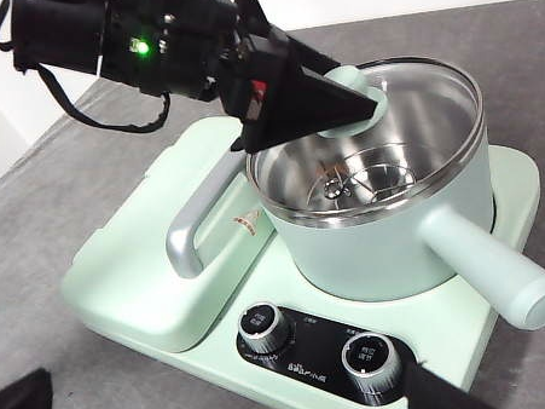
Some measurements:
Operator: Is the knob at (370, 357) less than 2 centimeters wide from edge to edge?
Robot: Nope.
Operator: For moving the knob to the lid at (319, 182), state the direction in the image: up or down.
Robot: Up.
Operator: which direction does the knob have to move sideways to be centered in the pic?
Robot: Left.
